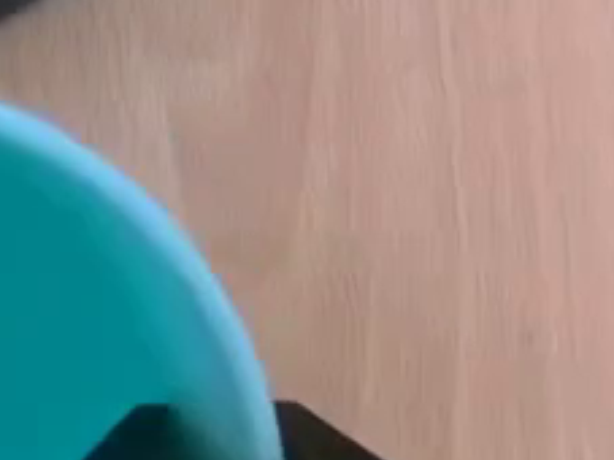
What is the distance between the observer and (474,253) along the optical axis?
18.1 centimetres

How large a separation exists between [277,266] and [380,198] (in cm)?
2.4

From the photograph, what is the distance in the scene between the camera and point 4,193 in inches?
3.74

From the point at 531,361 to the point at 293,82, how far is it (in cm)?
7.2

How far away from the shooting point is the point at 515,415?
0.601 ft

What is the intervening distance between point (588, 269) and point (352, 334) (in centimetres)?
4.7

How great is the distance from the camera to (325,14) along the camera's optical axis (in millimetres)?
178

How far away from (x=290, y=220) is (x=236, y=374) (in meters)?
0.09

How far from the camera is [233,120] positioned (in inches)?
6.89

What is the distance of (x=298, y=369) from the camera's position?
6.93 inches

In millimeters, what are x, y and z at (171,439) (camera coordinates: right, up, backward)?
(-15, -24, -98)

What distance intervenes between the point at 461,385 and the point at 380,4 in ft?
0.25

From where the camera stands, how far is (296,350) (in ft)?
0.58

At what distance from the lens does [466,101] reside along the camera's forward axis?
0.18m

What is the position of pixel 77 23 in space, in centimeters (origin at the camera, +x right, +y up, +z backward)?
(-4.5, 4.1, -17.1)

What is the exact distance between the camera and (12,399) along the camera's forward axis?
11.7 cm

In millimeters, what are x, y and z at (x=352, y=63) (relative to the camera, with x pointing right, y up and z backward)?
(8, 32, -179)
